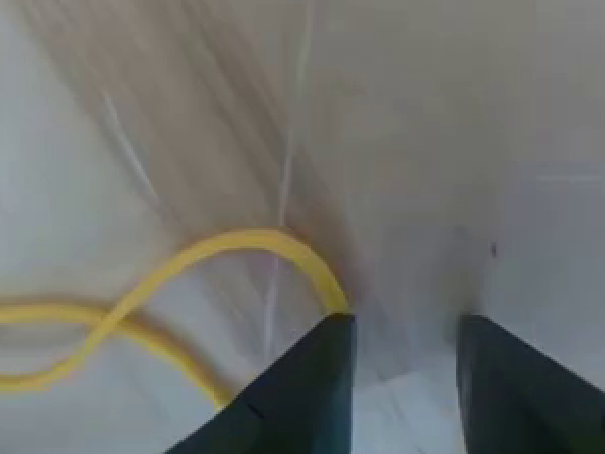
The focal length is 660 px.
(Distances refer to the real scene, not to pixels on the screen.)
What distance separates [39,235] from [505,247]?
72mm

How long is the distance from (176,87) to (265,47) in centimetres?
1.4

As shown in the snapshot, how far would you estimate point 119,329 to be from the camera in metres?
0.110

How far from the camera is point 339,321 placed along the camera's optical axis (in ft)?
0.315

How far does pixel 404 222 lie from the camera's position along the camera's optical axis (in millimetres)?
99

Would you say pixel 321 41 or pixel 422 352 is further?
pixel 422 352

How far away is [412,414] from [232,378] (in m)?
0.032

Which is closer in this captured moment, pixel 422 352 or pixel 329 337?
pixel 329 337

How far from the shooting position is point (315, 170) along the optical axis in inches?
3.76

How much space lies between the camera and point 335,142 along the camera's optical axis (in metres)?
0.093

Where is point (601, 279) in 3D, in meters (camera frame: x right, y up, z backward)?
(0.047, -0.008, -0.100)

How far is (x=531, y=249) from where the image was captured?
99 millimetres

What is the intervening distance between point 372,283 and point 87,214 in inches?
1.77

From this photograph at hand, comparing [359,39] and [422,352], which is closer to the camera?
[359,39]

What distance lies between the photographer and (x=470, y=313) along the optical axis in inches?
4.13

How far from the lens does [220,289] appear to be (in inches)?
4.19

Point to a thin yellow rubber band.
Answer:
[1,325]

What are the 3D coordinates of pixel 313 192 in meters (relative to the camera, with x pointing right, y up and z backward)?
(0.002, 0.005, -0.097)
